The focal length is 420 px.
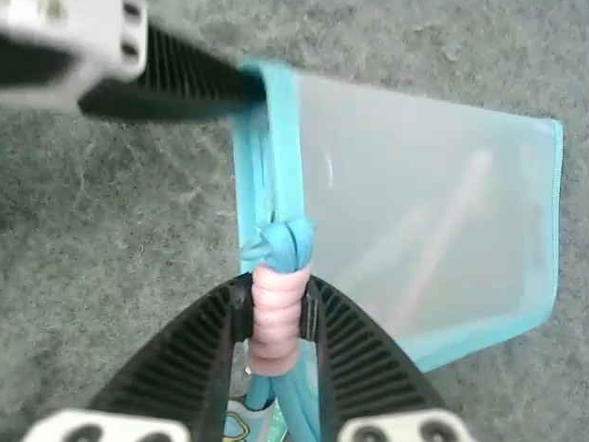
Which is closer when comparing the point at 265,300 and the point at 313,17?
the point at 265,300

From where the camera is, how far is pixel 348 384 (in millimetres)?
90

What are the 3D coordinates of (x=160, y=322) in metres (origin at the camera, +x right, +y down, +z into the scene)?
(-0.071, 0.054, 0.228)

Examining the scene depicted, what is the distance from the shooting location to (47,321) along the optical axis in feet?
0.71

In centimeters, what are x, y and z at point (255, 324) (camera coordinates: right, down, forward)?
(-1.2, 3.1, 12.9)

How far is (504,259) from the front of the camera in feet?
0.90

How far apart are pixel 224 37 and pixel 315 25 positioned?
0.05 m

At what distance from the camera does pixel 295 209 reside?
0.14 m

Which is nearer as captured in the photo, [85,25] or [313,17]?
[85,25]

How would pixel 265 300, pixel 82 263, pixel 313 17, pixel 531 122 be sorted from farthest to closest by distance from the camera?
pixel 531 122, pixel 313 17, pixel 82 263, pixel 265 300

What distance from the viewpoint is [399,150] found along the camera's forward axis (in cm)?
24.5

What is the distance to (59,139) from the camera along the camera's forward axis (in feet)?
0.72

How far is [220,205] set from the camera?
235mm

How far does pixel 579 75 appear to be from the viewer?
30.0 cm

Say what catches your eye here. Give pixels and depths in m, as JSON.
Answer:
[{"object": "pinkish pen", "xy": [446, 230], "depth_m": 0.254}, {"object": "pouch", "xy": [418, 203], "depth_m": 0.246}]

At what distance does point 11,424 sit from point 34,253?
85 mm

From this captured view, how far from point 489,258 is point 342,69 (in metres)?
0.15

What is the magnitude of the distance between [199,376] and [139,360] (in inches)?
0.52
